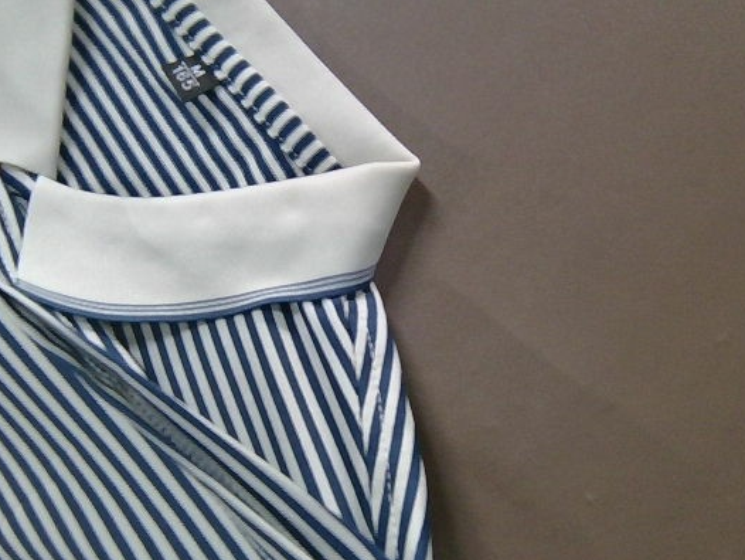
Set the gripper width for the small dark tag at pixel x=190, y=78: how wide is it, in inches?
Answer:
Around 0.5 inches across.
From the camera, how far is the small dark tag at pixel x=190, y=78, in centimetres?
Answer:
It's 22.1 centimetres away.
